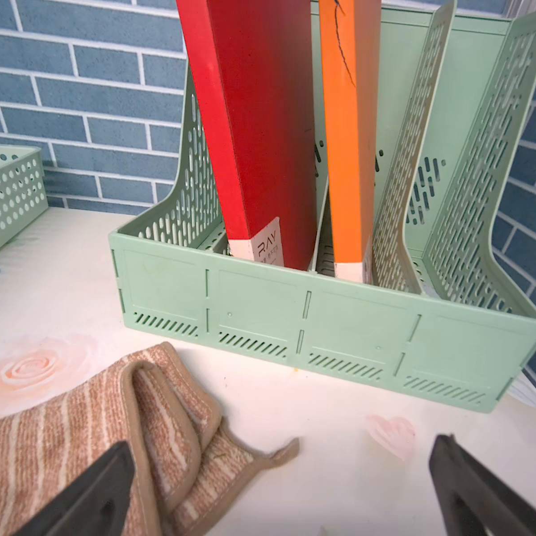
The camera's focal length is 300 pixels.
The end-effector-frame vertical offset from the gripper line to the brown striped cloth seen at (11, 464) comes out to 7.5 cm down.
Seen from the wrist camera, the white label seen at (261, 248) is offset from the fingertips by 1.0 cm left.
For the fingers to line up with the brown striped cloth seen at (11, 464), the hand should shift 14.6 cm left.
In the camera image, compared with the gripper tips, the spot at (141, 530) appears lower.
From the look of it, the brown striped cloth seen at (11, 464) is 16.7 cm from the camera.
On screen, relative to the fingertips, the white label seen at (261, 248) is higher.
